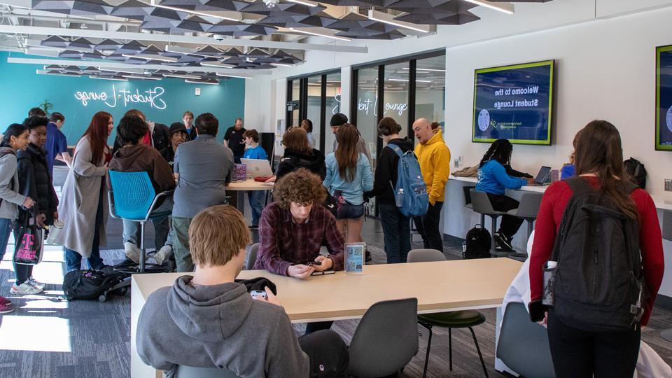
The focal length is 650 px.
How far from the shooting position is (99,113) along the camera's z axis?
578cm

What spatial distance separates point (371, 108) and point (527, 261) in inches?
351

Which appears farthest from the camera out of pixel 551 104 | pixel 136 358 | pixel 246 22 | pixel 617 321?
pixel 246 22

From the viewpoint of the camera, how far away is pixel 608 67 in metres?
6.61

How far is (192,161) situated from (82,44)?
762 cm

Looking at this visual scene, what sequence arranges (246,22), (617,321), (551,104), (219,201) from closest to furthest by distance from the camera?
(617,321), (219,201), (551,104), (246,22)

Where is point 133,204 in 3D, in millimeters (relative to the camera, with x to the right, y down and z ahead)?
(-1729, 128, 5582)

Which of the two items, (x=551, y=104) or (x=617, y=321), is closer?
(x=617, y=321)

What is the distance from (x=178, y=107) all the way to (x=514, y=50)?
13.3 metres

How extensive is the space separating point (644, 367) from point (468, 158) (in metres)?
6.02

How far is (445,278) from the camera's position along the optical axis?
3.43 metres

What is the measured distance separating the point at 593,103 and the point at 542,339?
4500 mm

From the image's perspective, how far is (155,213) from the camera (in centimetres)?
571

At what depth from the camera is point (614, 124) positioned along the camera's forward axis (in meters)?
6.54

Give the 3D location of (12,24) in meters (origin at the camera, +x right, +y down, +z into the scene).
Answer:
(-6.06, -3.08, 12.24)

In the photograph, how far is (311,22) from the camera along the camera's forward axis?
27.7 ft

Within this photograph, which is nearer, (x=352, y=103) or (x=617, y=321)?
(x=617, y=321)

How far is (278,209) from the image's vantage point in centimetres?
354

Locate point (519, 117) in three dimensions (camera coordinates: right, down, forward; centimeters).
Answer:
(216, -85, 771)

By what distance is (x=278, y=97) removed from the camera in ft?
54.6

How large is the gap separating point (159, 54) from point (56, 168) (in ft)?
9.53

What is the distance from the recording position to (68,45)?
12.0 m

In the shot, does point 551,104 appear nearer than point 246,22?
Yes
